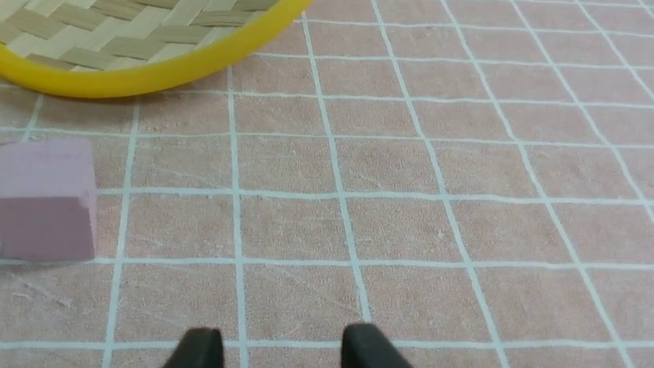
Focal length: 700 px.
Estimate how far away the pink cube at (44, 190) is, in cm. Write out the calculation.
Actual span ~ 4.7 cm
Endpoints: (43, 141), (47, 261)
Span in pixels = sqrt((47 - 43)**2 + (261 - 141)**2) = 120 px
Distance = focal length * actual span / span in pixels = 700 * 4.7 / 120 = 27.4 cm
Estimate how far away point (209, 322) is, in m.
0.261
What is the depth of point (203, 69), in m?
0.339
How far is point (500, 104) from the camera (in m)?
0.379
